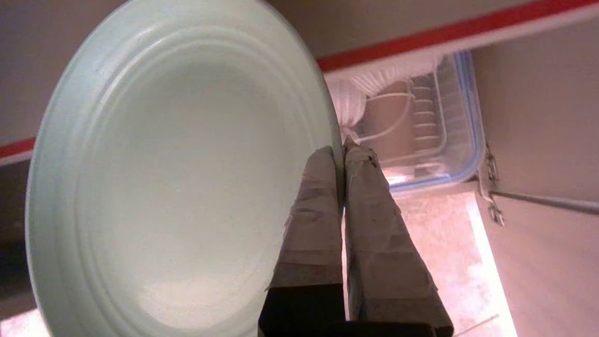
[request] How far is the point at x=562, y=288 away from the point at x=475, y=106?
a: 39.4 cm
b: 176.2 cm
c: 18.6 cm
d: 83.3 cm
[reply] c: 18.6 cm
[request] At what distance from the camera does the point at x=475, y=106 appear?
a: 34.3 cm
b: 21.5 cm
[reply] a: 34.3 cm
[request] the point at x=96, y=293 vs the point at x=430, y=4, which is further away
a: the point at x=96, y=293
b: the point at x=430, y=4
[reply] a: the point at x=96, y=293
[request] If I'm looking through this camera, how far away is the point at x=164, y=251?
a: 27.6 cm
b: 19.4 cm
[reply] b: 19.4 cm
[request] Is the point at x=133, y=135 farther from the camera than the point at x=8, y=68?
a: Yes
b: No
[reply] b: No
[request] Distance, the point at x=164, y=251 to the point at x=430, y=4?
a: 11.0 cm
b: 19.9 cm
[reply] b: 19.9 cm
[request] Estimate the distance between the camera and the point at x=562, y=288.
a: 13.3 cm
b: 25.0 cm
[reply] b: 25.0 cm
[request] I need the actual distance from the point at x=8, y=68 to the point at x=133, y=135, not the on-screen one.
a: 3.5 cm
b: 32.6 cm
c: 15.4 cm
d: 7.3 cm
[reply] c: 15.4 cm
